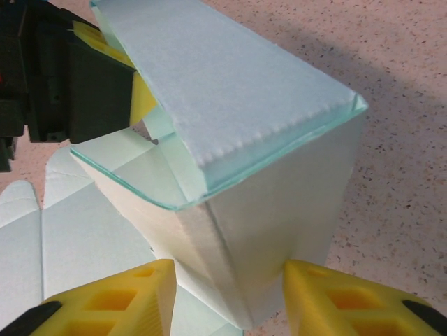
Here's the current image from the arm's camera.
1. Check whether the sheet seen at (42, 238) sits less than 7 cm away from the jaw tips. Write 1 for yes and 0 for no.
0
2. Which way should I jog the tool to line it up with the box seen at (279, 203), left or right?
right
